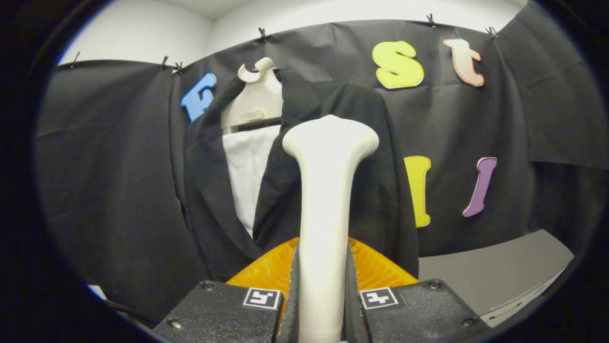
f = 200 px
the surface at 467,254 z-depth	13.5 in
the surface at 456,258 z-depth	13.8 in
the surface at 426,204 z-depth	24.6 in
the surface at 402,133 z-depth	24.3 in
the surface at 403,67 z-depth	22.9 in
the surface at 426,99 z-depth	22.8 in
